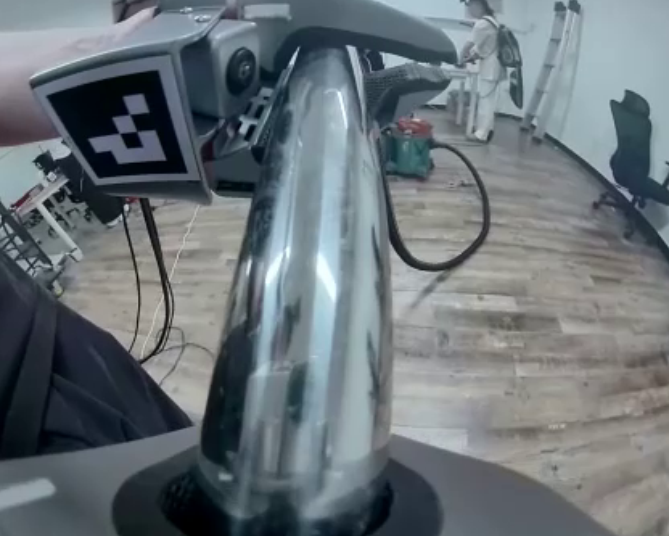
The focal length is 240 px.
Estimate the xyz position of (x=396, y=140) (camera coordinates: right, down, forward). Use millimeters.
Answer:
(471, -928, 1729)

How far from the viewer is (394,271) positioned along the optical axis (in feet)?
3.99

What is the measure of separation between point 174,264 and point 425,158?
1937mm

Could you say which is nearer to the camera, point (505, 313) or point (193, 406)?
point (193, 406)

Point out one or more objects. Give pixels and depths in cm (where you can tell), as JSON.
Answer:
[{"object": "wand", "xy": [307, 317]}, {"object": "vacuum cleaner", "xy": [412, 145], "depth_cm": 170.7}]

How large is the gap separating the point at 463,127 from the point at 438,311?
3024mm

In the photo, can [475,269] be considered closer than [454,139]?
Yes

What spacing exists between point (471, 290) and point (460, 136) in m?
2.44

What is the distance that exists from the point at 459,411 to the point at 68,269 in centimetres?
311.6

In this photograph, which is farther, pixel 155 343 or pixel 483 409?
pixel 155 343

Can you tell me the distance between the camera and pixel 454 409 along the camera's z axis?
74.0 centimetres

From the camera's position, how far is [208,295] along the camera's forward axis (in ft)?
3.74

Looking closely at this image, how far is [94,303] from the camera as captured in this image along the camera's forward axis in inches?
45.31

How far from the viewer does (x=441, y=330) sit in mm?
968

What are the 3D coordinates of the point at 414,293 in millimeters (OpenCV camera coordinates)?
(366, 112, 1111)

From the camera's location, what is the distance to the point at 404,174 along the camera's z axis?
192.9cm

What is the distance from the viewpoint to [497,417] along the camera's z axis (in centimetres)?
70.3

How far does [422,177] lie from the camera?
188.2 centimetres
